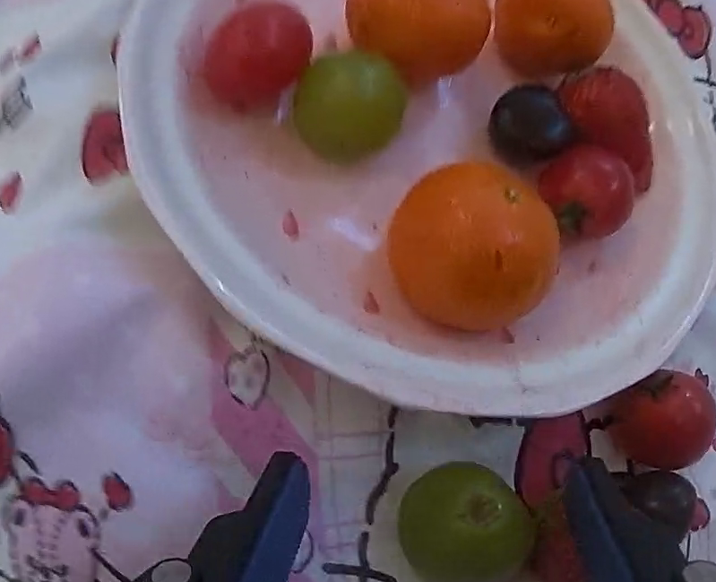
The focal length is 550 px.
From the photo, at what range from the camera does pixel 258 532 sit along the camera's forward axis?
85 millimetres

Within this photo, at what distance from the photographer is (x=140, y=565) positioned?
10.8cm

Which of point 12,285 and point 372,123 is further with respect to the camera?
point 372,123

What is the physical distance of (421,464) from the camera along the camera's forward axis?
0.449 ft

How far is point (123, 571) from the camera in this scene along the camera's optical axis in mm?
105

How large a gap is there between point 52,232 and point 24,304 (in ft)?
0.074

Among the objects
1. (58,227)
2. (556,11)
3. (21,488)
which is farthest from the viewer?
(556,11)

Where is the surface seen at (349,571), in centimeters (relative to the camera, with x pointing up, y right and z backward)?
(-6.8, -0.4, -12.2)

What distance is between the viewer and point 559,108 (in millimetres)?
161

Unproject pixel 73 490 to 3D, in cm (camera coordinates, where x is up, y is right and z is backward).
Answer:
(-4.2, -6.5, -10.5)

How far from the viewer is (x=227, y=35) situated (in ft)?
0.442

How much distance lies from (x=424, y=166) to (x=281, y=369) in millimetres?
77

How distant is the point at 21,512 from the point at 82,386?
33mm

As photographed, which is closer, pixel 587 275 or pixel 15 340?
pixel 15 340

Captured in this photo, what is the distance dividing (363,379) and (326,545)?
0.046 meters

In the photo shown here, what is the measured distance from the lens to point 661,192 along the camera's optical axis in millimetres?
173

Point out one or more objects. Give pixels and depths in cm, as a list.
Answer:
- glossy white plate [691,253]: 15.7 cm
- tomato [664,420]: 13.0 cm
- green fruit [467,536]: 11.0 cm

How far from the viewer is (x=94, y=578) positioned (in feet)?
0.334
